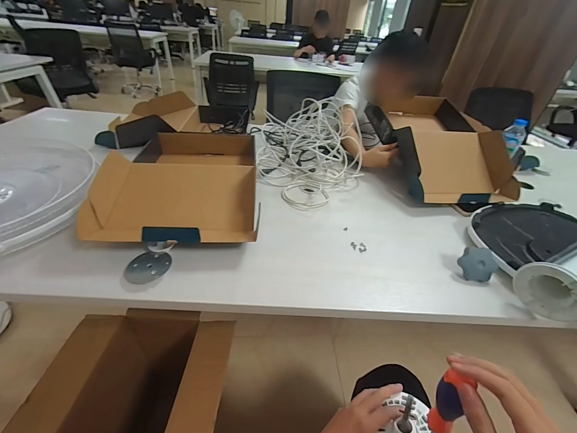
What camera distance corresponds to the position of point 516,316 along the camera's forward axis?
1.739ft

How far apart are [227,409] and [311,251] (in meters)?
0.801

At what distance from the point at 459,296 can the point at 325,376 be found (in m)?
0.816

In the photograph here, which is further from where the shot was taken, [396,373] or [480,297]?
[396,373]

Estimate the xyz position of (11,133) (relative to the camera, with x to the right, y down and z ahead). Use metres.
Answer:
(-1.243, -0.372, 1.199)

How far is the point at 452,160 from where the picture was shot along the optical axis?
1.045 meters

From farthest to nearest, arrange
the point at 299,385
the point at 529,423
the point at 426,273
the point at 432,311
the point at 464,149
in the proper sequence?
the point at 299,385 > the point at 464,149 > the point at 426,273 > the point at 432,311 > the point at 529,423

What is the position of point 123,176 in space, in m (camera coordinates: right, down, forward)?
(-0.418, -0.102, 0.678)

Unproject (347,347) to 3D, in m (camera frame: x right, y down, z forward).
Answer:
(0.276, 0.610, 1.243)

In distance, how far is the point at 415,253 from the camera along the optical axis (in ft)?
2.095

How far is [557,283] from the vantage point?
480mm

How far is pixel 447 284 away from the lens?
0.580 meters

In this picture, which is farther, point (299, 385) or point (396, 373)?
point (299, 385)

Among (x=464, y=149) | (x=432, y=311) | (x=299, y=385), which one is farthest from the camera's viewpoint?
(x=299, y=385)

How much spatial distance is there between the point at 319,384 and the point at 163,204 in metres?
0.994

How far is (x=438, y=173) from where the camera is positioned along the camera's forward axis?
1096 millimetres

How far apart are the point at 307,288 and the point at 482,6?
2.361 metres

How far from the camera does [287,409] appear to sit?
3.458ft

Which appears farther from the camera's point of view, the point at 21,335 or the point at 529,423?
the point at 21,335

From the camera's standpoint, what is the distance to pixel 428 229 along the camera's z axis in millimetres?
722

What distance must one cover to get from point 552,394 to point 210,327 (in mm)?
1398

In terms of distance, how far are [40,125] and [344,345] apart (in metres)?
1.805

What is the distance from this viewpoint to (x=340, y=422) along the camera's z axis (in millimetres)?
394
